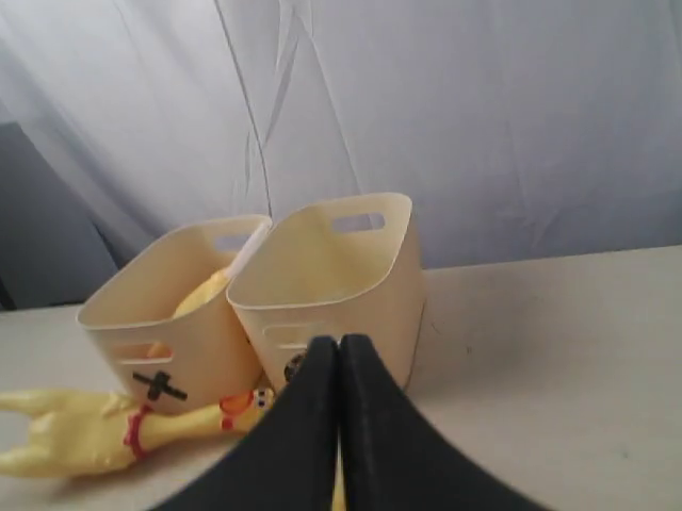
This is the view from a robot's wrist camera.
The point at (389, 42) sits 73 cm from the camera.
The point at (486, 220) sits 83 cm from the camera.
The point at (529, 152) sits 75 cm from the camera.
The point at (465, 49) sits 71 cm from the camera.
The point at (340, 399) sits 10 cm from the camera.
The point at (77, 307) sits 96 cm from the camera.
